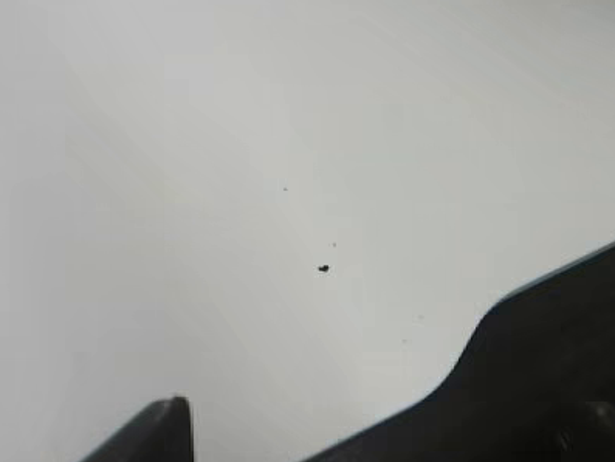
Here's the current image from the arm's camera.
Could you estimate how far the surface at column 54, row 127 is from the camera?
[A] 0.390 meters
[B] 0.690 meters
A
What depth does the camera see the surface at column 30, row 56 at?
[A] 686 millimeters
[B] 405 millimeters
B
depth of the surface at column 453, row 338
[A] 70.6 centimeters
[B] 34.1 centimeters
B
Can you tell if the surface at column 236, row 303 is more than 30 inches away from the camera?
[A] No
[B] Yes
A
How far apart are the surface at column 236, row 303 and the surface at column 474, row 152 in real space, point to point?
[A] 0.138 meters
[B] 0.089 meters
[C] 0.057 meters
A
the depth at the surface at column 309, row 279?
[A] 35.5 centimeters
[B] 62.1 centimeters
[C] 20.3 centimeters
A
